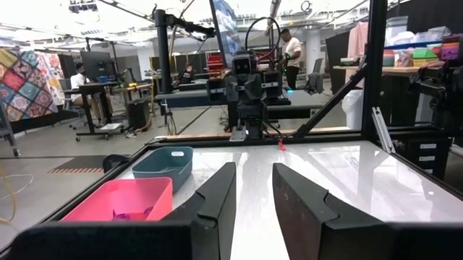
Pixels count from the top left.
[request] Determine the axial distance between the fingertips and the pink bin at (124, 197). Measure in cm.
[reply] about 26.8 cm
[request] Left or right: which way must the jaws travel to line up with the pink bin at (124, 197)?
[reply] left
